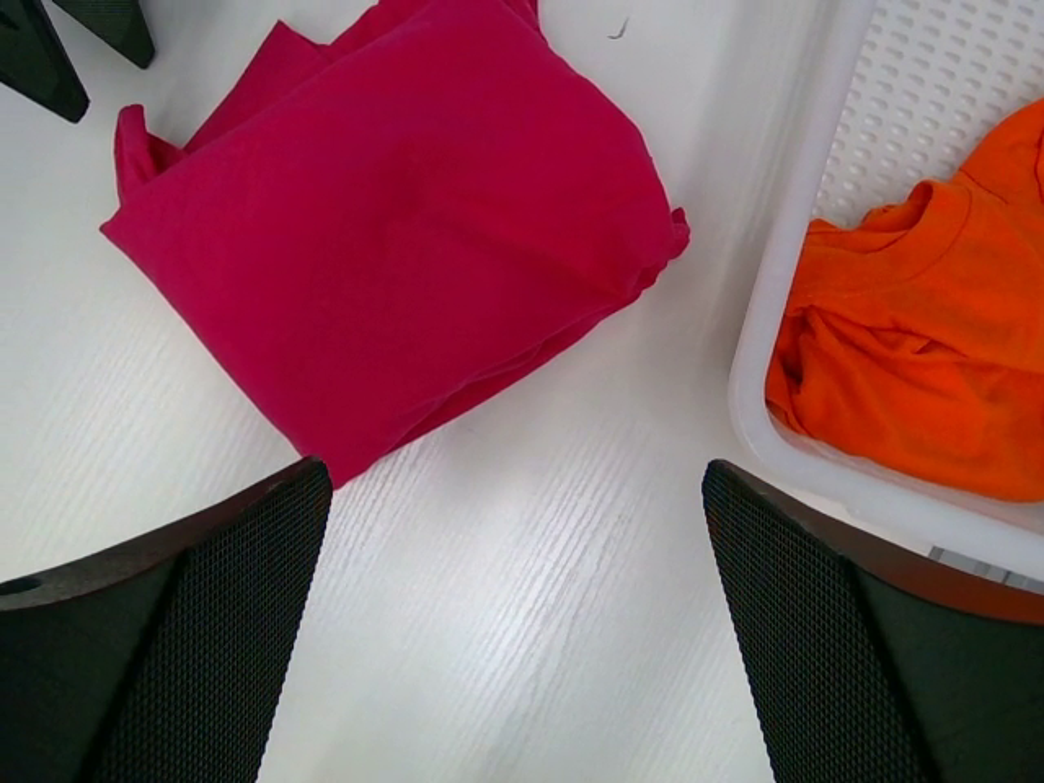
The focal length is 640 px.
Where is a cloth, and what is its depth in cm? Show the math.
Pixel: (411, 207)
Opposite edges: (187, 323), (593, 86)
Size in pixels = √((593 - 187)² + (323 - 86)²) = 470 px
True size ≈ 22.2 cm
Distance from the camera = focal length × true size / size in pixels = 640 × 22.2 / 470 = 30.2 cm
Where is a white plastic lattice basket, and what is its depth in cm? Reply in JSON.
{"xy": [943, 66], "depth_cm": 34.6}
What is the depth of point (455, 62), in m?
0.301
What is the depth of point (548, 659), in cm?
33.9
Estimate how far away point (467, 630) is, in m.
0.338
